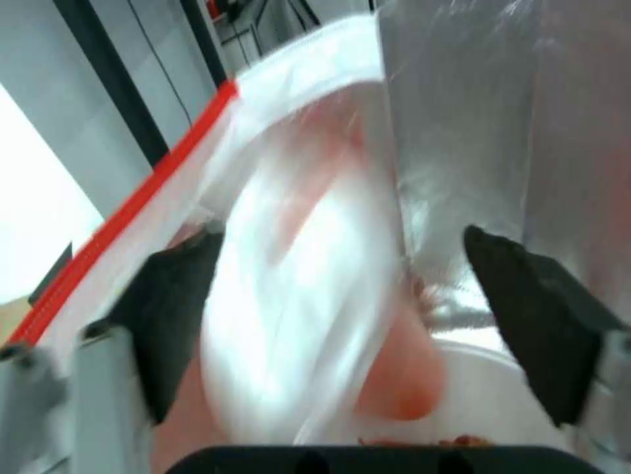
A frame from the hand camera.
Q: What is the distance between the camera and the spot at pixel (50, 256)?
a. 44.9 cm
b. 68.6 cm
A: b.
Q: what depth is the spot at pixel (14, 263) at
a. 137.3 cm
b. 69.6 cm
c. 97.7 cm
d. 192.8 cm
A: b.
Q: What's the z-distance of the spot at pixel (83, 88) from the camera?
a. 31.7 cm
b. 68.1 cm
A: b.
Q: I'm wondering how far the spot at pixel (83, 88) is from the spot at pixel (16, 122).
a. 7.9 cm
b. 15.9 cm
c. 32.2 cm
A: b.
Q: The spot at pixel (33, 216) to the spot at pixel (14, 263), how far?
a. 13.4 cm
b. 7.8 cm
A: a.
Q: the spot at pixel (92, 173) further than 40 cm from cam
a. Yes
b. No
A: a.
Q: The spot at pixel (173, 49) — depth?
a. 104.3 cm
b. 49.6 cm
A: a.
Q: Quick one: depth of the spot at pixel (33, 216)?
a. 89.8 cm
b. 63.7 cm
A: b.
